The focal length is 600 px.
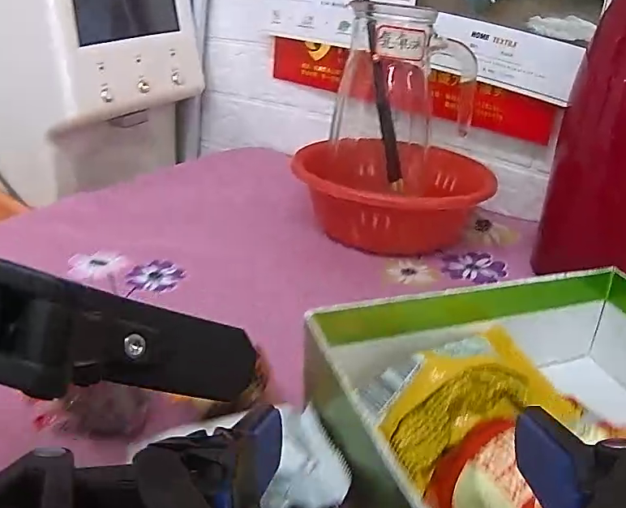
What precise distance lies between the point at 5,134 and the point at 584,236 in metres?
0.73

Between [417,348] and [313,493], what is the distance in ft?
0.38

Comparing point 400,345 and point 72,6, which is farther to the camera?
point 72,6

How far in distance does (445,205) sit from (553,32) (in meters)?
0.21

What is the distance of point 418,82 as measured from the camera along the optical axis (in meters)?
0.51

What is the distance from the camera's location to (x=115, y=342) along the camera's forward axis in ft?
0.41

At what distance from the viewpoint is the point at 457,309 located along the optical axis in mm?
324

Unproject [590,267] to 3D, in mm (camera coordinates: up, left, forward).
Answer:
(-11, -224, 454)

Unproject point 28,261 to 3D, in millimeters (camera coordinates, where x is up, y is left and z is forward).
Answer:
(-5, 243, 475)

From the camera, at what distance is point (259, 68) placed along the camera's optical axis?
75.3cm

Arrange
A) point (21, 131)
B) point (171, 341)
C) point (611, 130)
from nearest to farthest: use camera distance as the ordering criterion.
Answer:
point (171, 341) → point (611, 130) → point (21, 131)

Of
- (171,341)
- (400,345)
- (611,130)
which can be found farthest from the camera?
(611,130)

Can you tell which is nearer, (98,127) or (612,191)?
(612,191)

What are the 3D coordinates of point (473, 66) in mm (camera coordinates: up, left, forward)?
(176, -146, 530)

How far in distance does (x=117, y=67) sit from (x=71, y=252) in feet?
0.96

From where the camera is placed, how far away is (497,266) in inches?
19.99

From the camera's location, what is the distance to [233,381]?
153mm

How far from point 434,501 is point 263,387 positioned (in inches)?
4.35

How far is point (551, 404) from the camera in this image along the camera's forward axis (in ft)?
0.86

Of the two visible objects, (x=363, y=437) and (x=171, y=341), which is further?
(x=363, y=437)

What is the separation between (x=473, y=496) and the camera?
0.20 meters

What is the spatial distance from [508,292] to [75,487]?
28.9cm

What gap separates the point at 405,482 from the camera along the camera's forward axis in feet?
0.64
